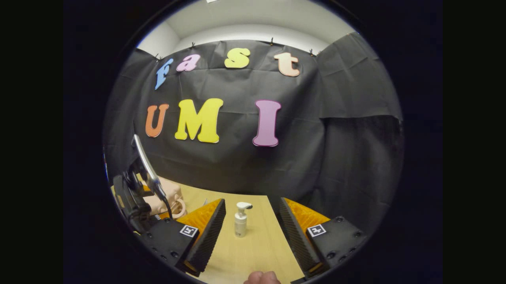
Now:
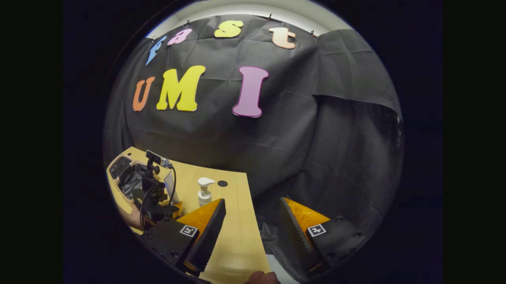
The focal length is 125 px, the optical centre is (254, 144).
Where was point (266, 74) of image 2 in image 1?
[279, 106]
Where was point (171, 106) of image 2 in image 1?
[192, 137]
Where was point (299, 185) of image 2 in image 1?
[315, 201]
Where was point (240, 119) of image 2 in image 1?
[259, 149]
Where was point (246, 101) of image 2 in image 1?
[264, 133]
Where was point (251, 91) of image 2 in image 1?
[268, 123]
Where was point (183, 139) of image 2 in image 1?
[207, 167]
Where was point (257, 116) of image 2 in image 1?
[274, 145]
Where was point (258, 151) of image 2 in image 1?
[277, 175]
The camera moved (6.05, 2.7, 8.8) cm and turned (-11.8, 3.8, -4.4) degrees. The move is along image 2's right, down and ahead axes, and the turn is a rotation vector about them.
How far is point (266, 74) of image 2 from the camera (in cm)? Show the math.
Match in image 1: (279, 106)
Lens distortion: too large to triangulate
Depth by eye: about 57.5 cm
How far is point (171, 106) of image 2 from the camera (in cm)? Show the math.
Match in image 1: (192, 137)
Lens distortion: too large to triangulate
Depth by eye: about 58.7 cm
